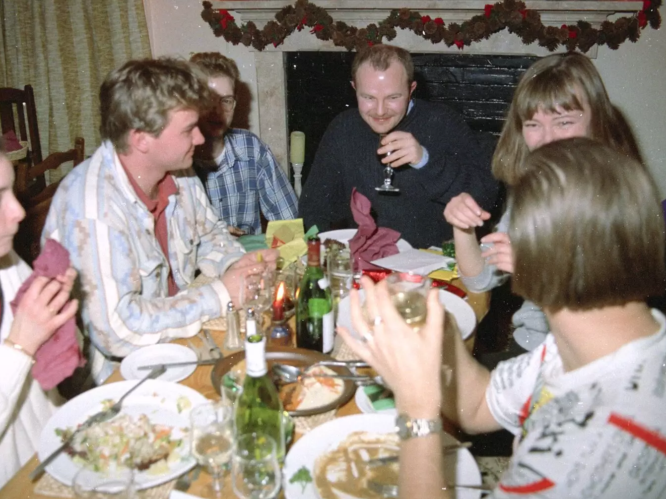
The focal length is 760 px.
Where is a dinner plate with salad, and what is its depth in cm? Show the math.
Position in the image: (125, 431)
Edges: (37, 446), (206, 401)
Size in pixels = sqrt((206 - 37)**2 + (446 - 401)**2) = 175 px
Real size ~ 28.4 cm
Distance from the camera = focal length * real size / size in pixels = 760 * 28.4 / 175 = 123.3 cm
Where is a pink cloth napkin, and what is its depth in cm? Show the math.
Position in the image: (64, 337)
Edges: (46, 240), (57, 383)
Size in pixels = sqrt((57 - 46)**2 + (383 - 240)**2) = 143 px
Real size ~ 25.6 cm
Distance from the camera = focal length * real size / size in pixels = 760 * 25.6 / 143 = 136.1 cm
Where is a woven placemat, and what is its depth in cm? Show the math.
Position in the image: (146, 496)
Edges: (34, 486), (168, 497)
Size in pixels = sqrt((168 - 34)**2 + (497 - 486)**2) = 134 px
Real size ~ 20.1 cm
Distance from the camera = focal length * real size / size in pixels = 760 * 20.1 / 134 = 114.0 cm
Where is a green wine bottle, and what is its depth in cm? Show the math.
Position in the image: (259, 398)
Edges: (249, 336), (281, 462)
Size in pixels = sqrt((281 - 249)**2 + (462 - 336)**2) = 130 px
Real size ~ 21.0 cm
Distance from the camera = focal length * real size / size in pixels = 760 * 21.0 / 130 = 122.8 cm
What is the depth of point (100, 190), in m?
1.68
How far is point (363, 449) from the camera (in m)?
1.21
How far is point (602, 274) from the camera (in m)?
1.04
